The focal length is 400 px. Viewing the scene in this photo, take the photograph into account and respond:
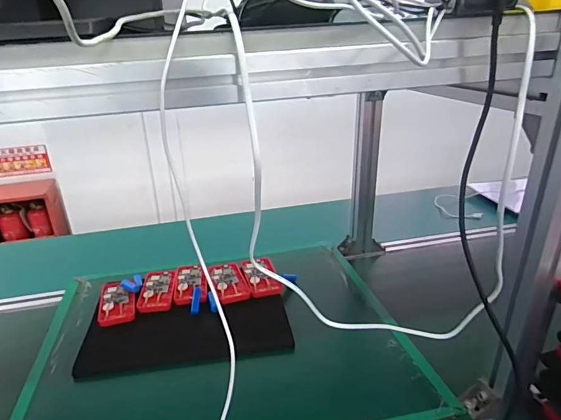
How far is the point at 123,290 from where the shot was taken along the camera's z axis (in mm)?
767

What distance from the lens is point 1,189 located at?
201.0 cm

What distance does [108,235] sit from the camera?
1543mm

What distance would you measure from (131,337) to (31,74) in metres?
0.50

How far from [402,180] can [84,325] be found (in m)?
1.09

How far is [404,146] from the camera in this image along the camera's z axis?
4.509 feet

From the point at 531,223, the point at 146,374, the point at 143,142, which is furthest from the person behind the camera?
the point at 143,142

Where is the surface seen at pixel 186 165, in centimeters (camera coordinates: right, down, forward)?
(-47.7, -22.5, 199.6)

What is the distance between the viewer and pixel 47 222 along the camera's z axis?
2067 mm

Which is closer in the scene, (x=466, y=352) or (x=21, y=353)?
(x=466, y=352)

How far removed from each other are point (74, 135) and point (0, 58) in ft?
6.13

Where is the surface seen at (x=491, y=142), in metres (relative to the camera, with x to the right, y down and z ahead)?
(0.555, -0.177, 1.090)

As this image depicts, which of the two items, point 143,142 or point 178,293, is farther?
point 143,142

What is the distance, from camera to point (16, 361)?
756mm

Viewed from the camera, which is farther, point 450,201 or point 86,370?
point 450,201

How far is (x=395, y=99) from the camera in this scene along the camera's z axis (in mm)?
1348

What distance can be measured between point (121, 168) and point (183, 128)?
38.4cm

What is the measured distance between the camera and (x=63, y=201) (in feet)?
6.60

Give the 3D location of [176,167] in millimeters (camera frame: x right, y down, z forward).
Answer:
(-529, -215, 1990)

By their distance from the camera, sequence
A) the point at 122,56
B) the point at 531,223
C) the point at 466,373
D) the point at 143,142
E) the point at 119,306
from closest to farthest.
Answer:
1. the point at 122,56
2. the point at 531,223
3. the point at 466,373
4. the point at 119,306
5. the point at 143,142

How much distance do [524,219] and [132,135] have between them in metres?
1.84

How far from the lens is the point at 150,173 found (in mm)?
1953

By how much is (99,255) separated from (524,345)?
1.44 meters
